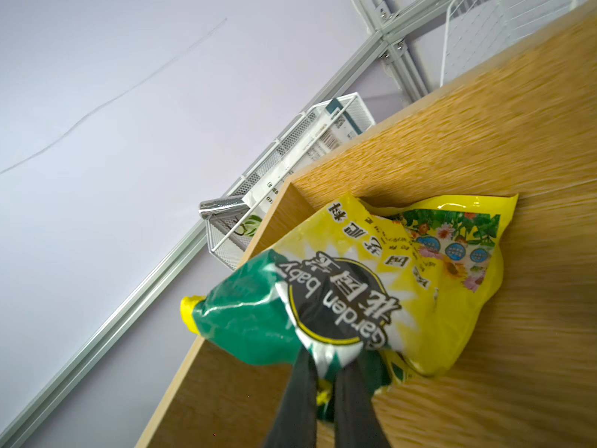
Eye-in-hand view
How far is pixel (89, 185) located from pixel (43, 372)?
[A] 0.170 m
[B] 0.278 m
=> B
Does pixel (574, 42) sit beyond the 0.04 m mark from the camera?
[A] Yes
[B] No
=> A
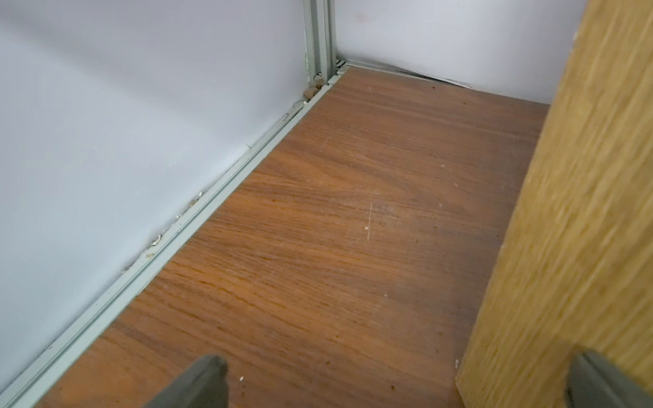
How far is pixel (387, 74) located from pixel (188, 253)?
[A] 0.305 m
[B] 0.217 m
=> A
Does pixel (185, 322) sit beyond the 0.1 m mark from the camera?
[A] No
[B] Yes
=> B
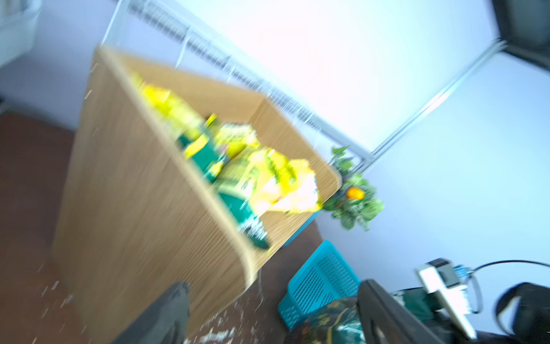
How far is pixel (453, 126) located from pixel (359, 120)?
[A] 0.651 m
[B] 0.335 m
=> B
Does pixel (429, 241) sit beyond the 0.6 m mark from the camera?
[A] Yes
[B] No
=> A
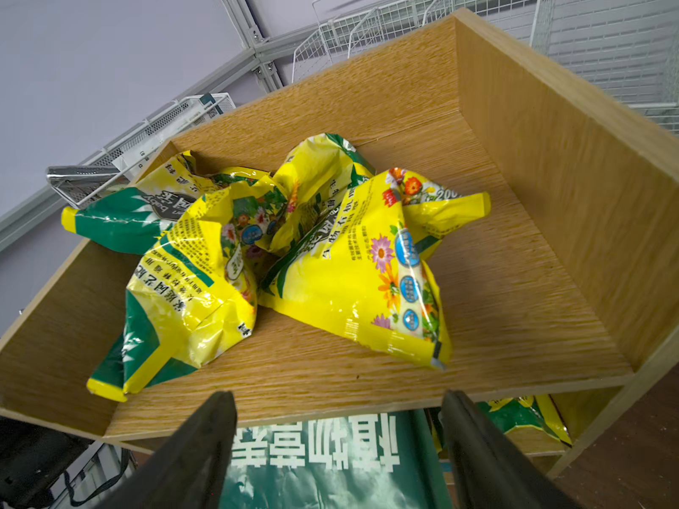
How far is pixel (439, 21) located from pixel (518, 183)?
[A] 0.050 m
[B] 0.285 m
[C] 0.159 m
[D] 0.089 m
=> C
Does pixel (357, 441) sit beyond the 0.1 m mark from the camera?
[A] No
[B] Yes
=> B
